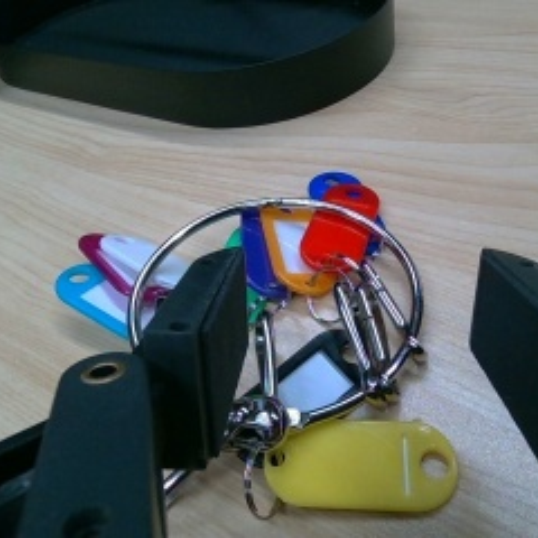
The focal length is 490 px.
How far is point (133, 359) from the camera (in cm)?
7.1
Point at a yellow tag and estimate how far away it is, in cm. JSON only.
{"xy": [353, 465], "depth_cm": 11.9}
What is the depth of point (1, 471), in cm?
6.4
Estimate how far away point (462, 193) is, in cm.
18.6
